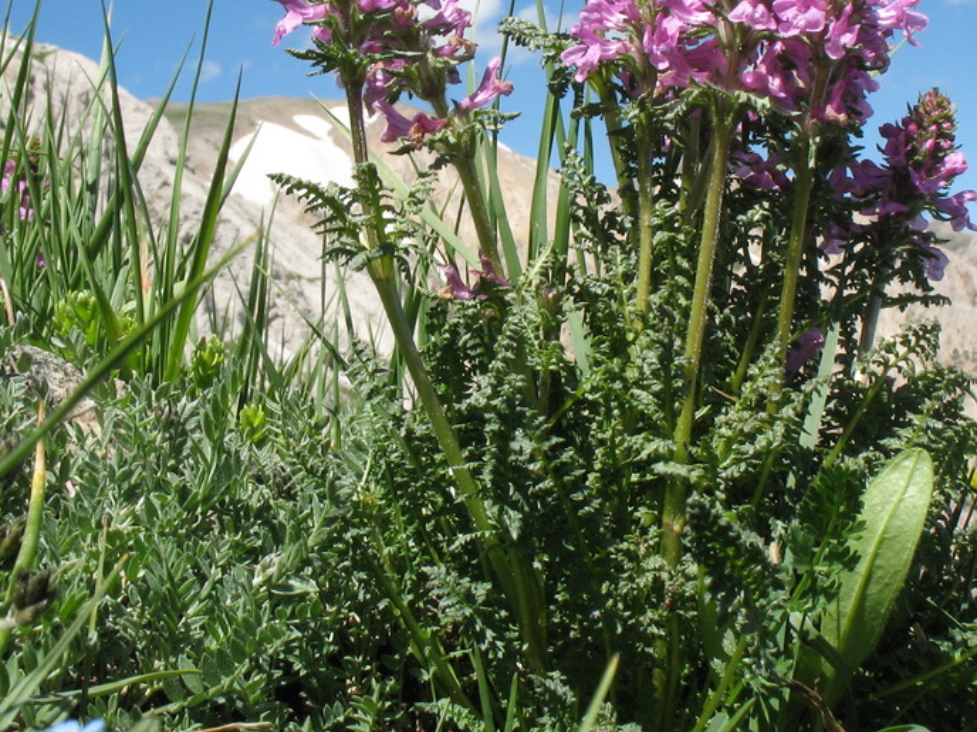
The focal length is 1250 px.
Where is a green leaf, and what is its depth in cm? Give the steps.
Pixel: (874, 568)
Edge pixels: (825, 698), (918, 450)
Apparent span = √((918 - 825)² + (698 - 450)²) = 265 px
True span ≈ 4.9 cm
Distance from the camera = focal length × true span / apparent span = 1250 × 4.9 / 265 = 23.1 cm
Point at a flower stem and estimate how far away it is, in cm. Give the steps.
Pixel: (457, 461)
Edge pixels: (369, 227), (543, 666)
Apparent span = √((543 - 369)² + (666 - 227)²) = 472 px
True span ≈ 9.0 cm
Distance from the camera = focal length × true span / apparent span = 1250 × 9.0 / 472 = 23.8 cm
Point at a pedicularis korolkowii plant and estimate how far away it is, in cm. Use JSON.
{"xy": [653, 291], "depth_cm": 28.1}
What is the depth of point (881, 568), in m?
0.231
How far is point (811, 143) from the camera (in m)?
0.270
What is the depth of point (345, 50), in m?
0.249
